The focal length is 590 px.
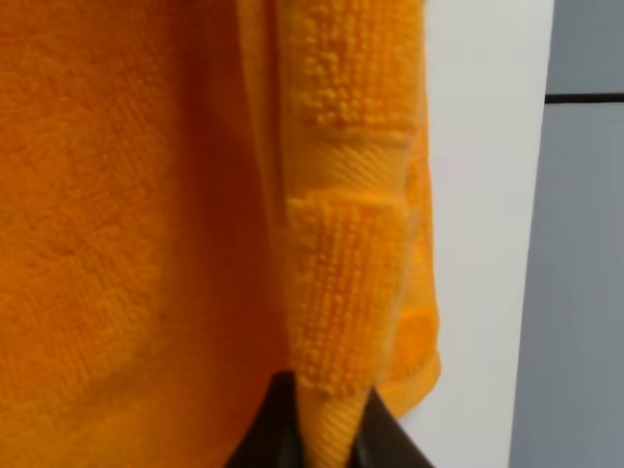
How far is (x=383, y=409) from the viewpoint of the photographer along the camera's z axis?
3.80 inches

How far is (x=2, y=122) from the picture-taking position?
0.394 feet

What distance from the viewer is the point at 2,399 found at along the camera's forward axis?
127 mm

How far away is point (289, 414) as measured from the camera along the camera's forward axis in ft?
0.302

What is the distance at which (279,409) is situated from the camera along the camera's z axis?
96mm

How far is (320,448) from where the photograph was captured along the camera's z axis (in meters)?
0.085
